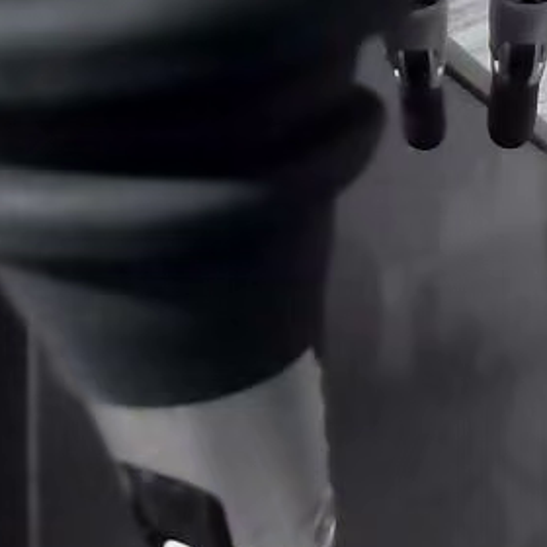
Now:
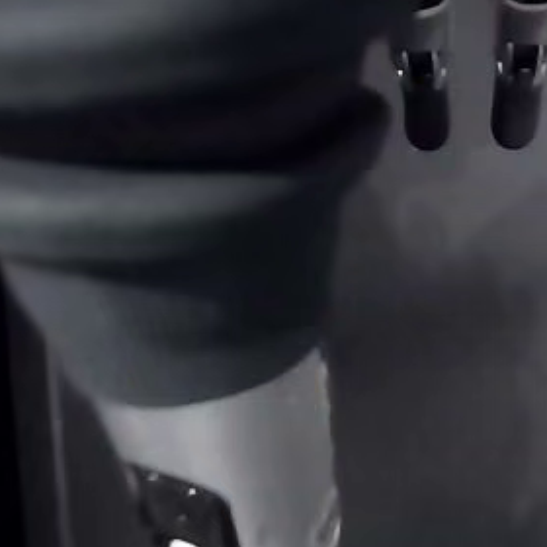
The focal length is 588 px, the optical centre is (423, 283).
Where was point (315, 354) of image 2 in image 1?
on the gripper
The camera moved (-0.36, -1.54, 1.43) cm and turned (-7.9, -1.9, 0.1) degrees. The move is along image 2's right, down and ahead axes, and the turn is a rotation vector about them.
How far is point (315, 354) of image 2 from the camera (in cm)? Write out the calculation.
Same point in image 1: it moves with the camera, so can't triangulate
Depth ≈ 7.2 cm
